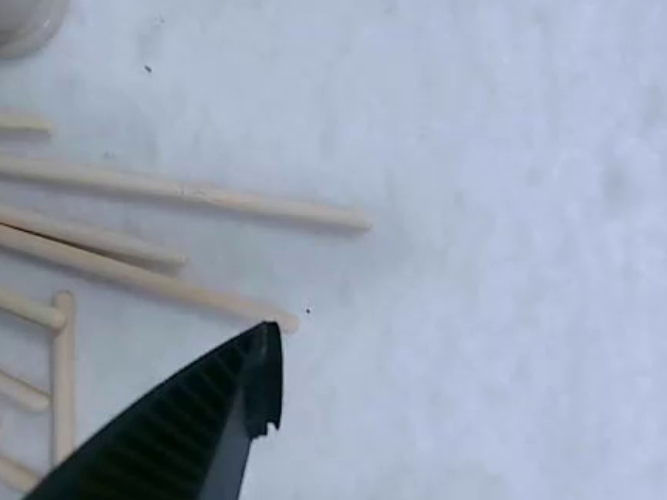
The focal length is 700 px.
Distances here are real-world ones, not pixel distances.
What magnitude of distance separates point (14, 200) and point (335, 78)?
9.5 cm

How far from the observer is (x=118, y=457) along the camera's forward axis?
0.093m

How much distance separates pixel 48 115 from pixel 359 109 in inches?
3.40

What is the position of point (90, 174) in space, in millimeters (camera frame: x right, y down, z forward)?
(-67, -21, 191)

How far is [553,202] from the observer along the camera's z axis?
19.4 centimetres

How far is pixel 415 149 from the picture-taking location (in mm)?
194

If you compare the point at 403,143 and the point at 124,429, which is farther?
the point at 403,143

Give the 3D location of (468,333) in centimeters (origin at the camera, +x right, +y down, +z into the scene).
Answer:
(3.7, 2.3, 19.4)

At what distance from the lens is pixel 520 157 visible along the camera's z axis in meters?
0.194

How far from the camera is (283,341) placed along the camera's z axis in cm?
19.4

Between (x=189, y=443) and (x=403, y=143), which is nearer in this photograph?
(x=189, y=443)

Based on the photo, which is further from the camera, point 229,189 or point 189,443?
point 229,189

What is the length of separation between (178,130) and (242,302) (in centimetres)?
5.1

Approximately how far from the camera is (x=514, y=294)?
19.4 centimetres

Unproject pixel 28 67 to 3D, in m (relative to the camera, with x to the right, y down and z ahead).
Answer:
(-0.085, -0.051, 0.193)

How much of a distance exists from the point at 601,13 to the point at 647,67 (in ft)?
0.063

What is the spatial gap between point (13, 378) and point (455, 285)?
125 millimetres

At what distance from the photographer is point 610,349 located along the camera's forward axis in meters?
0.194

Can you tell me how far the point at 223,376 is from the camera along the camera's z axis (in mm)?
113

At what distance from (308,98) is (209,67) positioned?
1.13 inches

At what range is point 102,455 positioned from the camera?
93 mm
